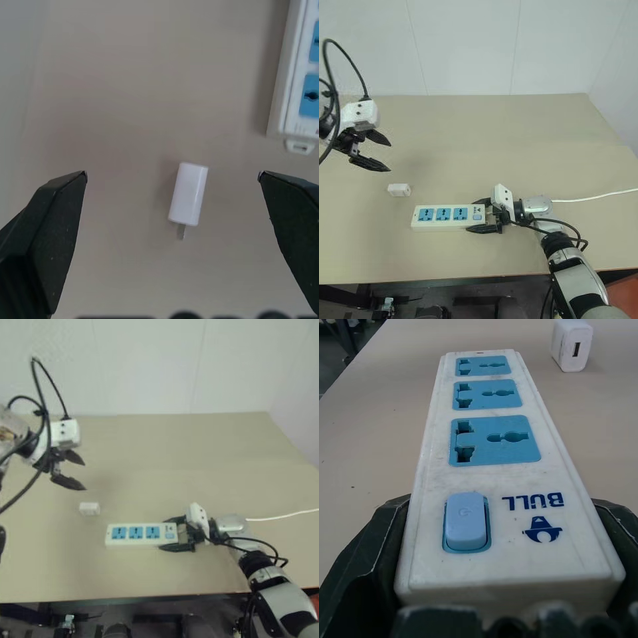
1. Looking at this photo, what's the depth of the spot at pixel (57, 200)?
7 centimetres.
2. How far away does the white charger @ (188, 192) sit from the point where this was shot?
20 centimetres.
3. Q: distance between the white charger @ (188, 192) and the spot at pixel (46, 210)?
14 centimetres.
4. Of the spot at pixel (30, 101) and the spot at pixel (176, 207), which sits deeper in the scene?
The spot at pixel (30, 101).
